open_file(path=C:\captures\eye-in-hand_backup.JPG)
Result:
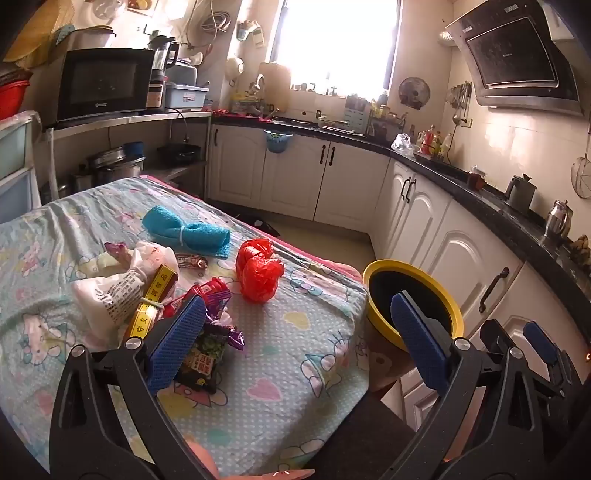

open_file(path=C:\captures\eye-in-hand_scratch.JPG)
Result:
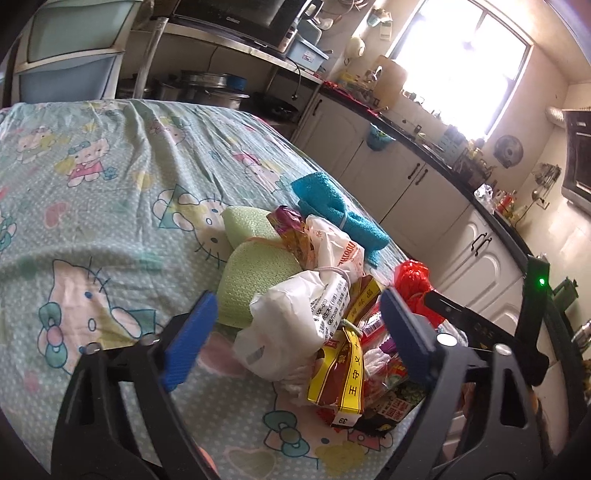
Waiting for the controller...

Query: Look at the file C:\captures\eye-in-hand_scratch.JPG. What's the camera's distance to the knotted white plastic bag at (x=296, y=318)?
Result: Approximately 103 mm
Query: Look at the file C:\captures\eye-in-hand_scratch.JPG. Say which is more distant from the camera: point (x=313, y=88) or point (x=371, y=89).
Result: Point (x=371, y=89)
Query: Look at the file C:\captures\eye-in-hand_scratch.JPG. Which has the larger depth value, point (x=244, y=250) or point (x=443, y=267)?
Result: Point (x=443, y=267)
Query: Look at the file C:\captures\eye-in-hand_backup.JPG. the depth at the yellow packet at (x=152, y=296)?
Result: Approximately 214 mm
